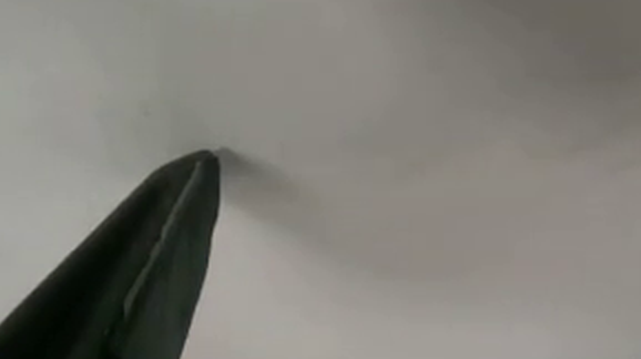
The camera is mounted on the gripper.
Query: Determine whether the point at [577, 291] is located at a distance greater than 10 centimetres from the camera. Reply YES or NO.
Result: YES
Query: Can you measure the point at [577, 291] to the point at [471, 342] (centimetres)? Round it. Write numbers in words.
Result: Five centimetres
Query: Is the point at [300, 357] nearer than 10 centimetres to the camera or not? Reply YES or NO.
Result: NO
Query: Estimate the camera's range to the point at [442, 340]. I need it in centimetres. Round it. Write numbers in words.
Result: Twenty-four centimetres
